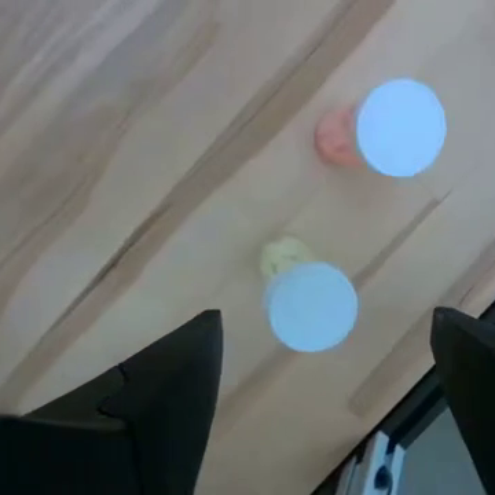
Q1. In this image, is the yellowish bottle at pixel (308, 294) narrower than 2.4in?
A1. Yes

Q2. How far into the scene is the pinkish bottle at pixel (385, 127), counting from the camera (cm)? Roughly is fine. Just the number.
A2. 13

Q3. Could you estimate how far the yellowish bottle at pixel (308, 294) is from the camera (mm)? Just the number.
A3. 149

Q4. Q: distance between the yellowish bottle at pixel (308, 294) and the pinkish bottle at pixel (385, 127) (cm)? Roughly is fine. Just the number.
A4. 6

